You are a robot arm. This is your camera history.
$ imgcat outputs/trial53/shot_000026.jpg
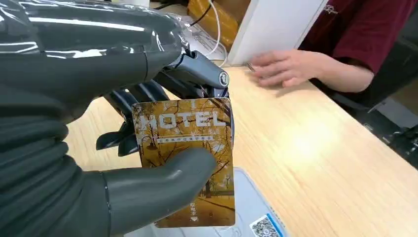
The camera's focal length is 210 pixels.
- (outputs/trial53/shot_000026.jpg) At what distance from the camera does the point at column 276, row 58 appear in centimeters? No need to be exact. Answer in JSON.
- {"value_cm": 44}
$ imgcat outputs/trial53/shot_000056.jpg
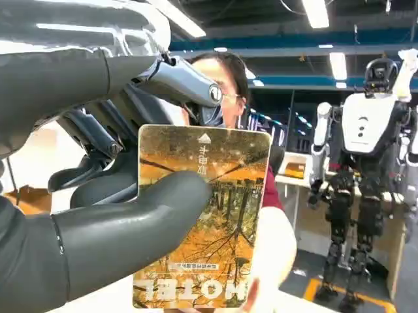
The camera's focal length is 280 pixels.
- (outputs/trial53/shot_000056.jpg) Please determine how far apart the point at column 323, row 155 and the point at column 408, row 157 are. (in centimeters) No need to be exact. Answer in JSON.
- {"value_cm": 49}
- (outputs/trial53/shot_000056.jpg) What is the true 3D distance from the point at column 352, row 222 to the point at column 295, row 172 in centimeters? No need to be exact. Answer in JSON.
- {"value_cm": 85}
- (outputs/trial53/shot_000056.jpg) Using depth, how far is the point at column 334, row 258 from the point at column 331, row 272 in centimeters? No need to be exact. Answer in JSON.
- {"value_cm": 11}
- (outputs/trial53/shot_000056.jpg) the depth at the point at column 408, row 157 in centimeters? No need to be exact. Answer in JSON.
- {"value_cm": 163}
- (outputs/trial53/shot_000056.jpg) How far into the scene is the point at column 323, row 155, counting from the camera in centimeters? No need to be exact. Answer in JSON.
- {"value_cm": 198}
